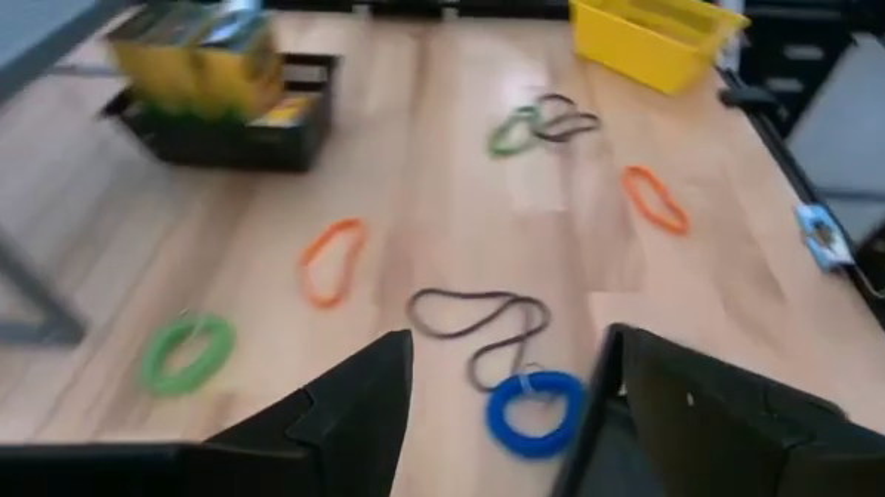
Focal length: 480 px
### I need to point straight at the yellow-and-green crayon box at 239,64. How much left/right, how much up/down? Answer in a sentence.
The offset is 17.5 centimetres left and 7.7 centimetres up.

### Report the distance the yellow-and-green crayon box at 239,64 lies ahead of the fingertips along the gripper's heading. Tell me briefly.
About 25.8 centimetres along the axis.

